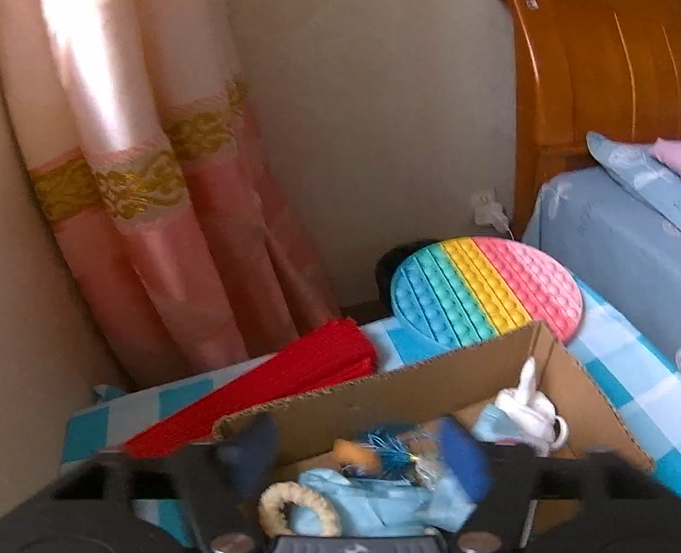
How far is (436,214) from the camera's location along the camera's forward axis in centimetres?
114.1

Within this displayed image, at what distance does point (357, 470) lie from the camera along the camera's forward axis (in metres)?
0.237

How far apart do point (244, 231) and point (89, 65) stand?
27.9cm

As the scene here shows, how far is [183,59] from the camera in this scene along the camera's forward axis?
36.6 centimetres

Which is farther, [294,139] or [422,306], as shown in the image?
[294,139]

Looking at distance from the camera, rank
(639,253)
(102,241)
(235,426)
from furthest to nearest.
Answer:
1. (639,253)
2. (102,241)
3. (235,426)

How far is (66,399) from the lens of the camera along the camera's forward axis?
1.144ft

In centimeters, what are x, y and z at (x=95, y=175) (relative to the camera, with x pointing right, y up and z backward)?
(-22.5, 9.8, -33.2)

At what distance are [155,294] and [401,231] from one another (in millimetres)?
839

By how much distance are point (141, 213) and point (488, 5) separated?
0.974 metres

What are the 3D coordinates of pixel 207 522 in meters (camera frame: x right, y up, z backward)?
(-0.024, -0.042, -0.061)

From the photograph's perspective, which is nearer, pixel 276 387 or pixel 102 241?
pixel 276 387

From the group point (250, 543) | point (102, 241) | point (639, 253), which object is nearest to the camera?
point (250, 543)

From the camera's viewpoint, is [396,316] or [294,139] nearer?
[396,316]

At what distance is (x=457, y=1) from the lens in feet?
2.743

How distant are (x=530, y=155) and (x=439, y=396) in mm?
868

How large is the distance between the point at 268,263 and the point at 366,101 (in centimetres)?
57.3

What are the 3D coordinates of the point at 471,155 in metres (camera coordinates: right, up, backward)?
(0.349, 0.335, -1.069)

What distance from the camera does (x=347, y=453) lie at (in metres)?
0.245

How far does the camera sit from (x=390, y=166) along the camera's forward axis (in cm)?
103.5

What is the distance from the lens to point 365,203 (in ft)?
3.513

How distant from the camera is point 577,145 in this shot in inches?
35.22

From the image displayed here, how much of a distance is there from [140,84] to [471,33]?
0.888 metres
